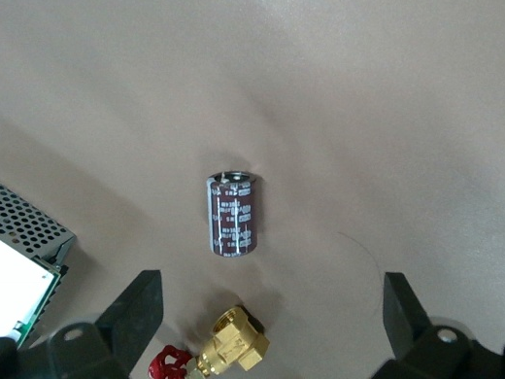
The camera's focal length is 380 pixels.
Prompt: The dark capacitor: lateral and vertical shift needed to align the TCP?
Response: left 2.7cm / up 2.0cm

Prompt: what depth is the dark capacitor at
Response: 22.1cm

